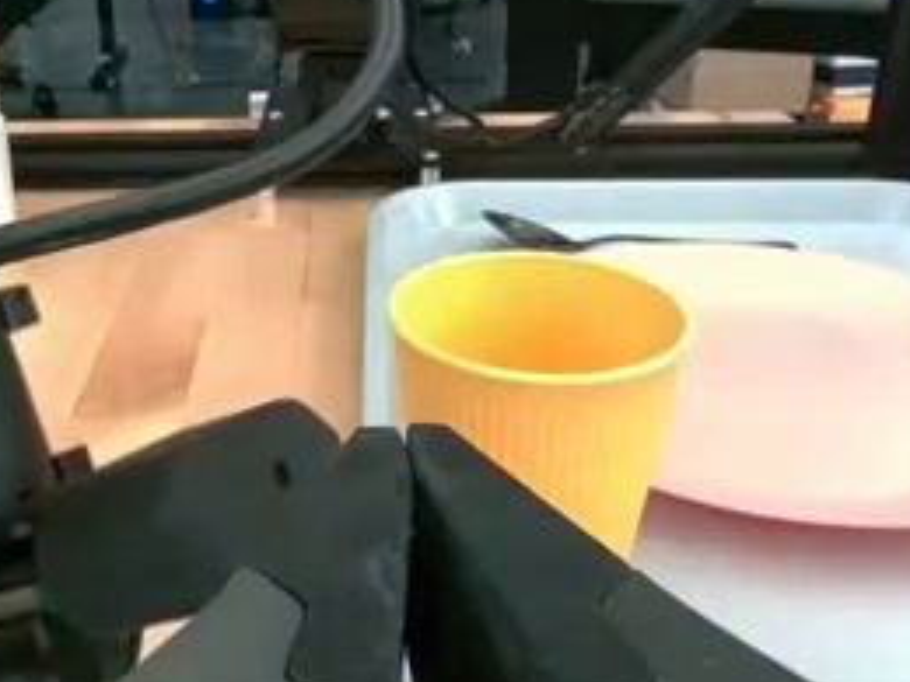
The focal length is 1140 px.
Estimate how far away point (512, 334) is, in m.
0.33
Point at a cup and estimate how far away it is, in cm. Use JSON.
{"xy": [540, 396], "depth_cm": 26.6}
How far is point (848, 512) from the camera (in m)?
0.37
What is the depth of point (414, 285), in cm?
31.0
